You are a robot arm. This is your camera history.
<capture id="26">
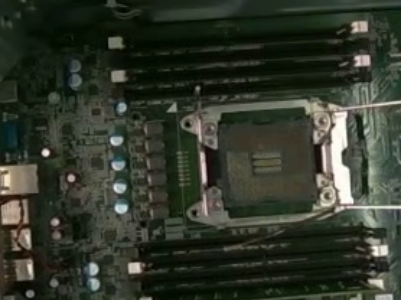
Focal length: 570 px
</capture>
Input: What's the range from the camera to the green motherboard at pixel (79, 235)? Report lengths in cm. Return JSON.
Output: {"result_cm": 34.3}
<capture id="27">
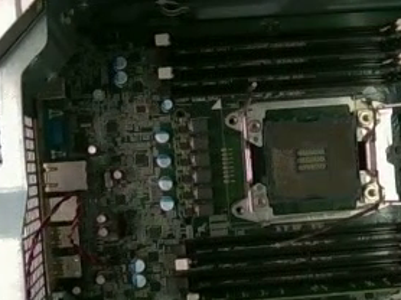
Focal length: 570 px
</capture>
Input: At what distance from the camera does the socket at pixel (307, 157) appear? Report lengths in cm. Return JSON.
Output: {"result_cm": 36.1}
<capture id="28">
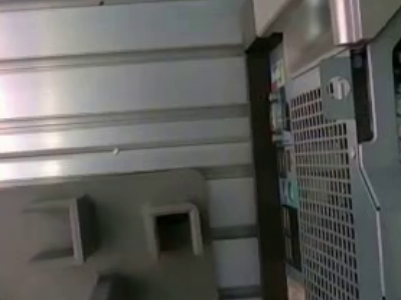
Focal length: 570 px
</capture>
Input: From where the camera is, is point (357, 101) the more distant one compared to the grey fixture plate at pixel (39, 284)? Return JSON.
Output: {"result": false}
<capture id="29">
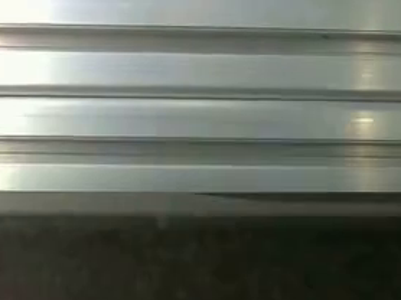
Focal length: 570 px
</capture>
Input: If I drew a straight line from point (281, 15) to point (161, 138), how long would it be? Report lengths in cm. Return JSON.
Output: {"result_cm": 6.7}
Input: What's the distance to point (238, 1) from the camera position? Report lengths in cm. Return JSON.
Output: {"result_cm": 22.2}
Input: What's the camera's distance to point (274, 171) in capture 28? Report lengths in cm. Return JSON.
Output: {"result_cm": 36.2}
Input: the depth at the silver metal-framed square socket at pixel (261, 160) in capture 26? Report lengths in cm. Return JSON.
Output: {"result_cm": 35.8}
